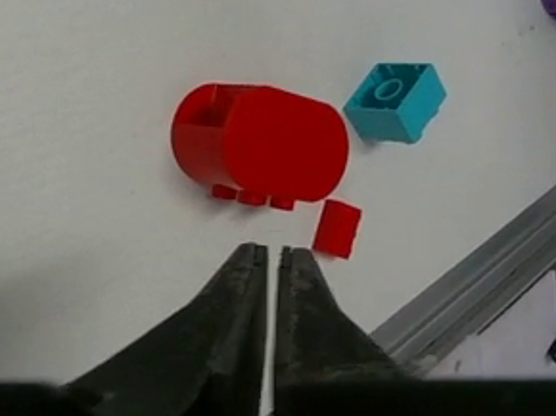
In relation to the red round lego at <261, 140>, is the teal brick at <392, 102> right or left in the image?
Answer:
Right
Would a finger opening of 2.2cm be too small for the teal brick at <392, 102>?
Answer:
Yes
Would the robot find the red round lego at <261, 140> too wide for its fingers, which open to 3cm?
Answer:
Yes
